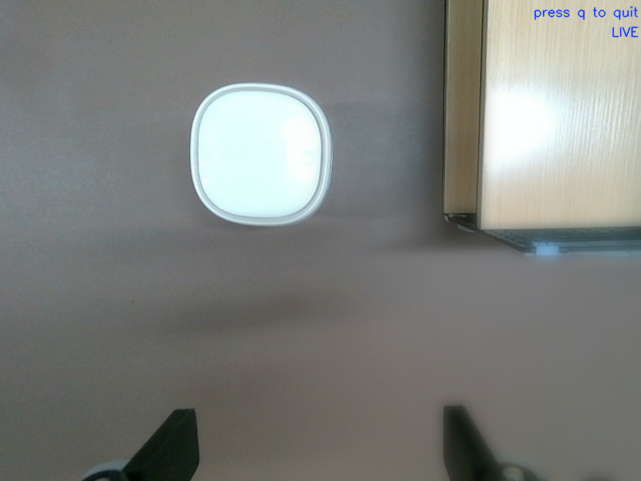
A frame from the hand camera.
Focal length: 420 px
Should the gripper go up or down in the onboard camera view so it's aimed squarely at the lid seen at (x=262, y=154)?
Nudge it up.
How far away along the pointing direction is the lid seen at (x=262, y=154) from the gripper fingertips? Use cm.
Approx. 25 cm.
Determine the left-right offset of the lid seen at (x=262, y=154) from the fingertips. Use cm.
7 cm left, more or less.
